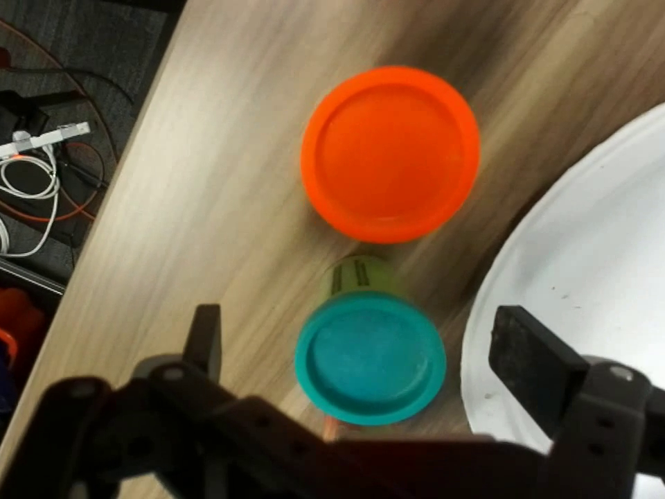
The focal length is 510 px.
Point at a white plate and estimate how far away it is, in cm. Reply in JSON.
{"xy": [614, 277], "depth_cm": 20.4}
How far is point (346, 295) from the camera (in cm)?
16.9
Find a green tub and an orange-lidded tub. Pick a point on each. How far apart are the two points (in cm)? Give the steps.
Green tub: pixel (370, 357), depth: about 17.7 cm
Orange-lidded tub: pixel (391, 156), depth: about 14.9 cm
Difference across the image: about 6.4 cm
Depth difference = 17.7 - 14.9 = 2.8 cm
Straight-line distance = sqrt(difference across the image^2 + depth difference^2) = sqrt(6.4^2 + 2.8^2) = 7.0 cm
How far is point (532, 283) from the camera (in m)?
0.198
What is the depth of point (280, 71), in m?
0.193
